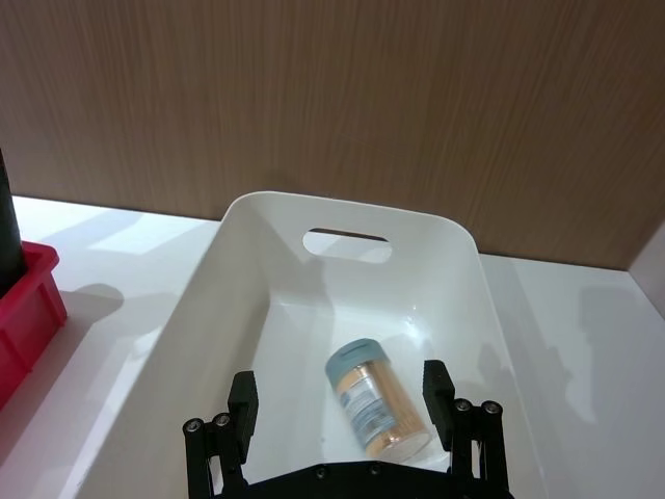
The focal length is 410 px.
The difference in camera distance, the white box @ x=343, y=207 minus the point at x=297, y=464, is 5 centimetres.
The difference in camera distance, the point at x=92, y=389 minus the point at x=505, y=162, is -12 centimetres.
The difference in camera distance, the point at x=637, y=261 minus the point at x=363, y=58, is 12 centimetres.
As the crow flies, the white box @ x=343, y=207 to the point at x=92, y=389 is 24 centimetres.
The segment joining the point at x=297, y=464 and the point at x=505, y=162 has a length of 35 centimetres.
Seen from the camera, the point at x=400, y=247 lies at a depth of 36 centimetres.
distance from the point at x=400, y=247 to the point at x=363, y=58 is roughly 18 centimetres
